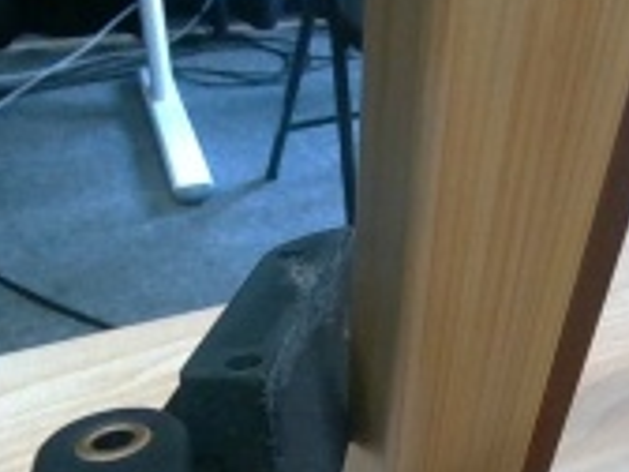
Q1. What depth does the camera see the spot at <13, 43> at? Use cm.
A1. Roughly 197.9 centimeters from the viewpoint.

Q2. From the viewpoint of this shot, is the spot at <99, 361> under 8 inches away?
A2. Nope.

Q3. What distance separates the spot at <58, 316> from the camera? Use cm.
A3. 130.6 centimeters.

